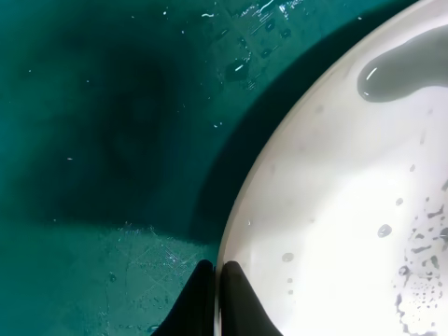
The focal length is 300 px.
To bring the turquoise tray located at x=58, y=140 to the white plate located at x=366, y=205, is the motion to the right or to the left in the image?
right
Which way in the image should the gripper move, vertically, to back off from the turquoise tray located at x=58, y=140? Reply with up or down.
down
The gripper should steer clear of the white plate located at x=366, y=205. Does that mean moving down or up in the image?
down
